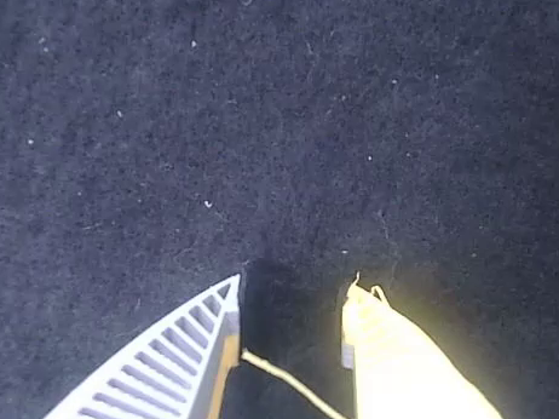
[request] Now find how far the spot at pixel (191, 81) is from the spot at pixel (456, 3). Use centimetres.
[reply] Approx. 6.8 cm
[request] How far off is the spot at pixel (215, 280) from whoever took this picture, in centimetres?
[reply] Approx. 13.4 cm
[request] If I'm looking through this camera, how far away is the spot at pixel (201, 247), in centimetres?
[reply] Approx. 13.4 cm
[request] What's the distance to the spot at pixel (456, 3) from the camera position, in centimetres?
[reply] Approx. 13.4 cm
